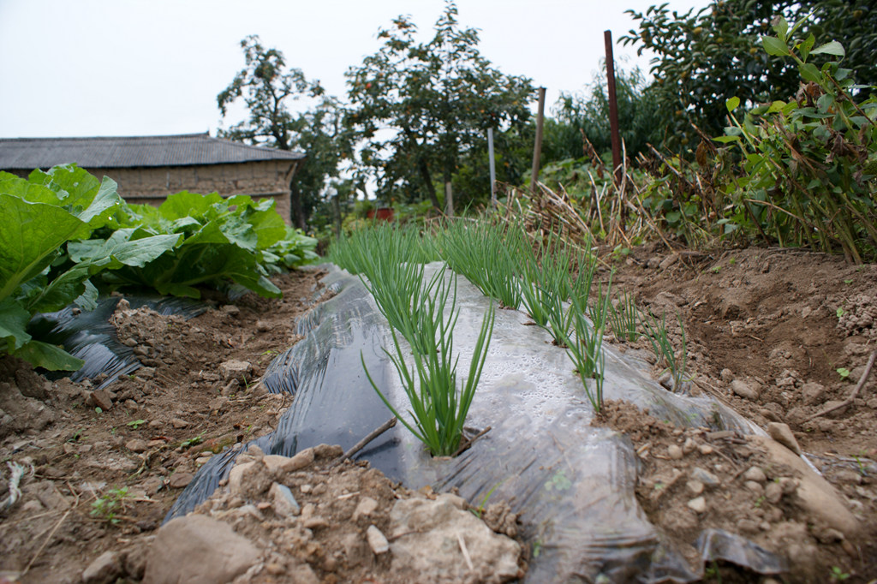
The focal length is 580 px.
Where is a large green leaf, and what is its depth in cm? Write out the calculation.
Position in the image: (122, 249)
Opposite edges: (68, 253), (178, 241)
Apparent size = sqrt((178 - 68)^2 + (253 - 241)^2) = 111 px
True size ≈ 28.0 cm
Distance = focal length * true size / apparent size = 580 * 28.0 / 111 = 146.3 cm
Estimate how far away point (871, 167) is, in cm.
127.0
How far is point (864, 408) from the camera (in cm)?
106.0
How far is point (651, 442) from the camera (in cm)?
91.7
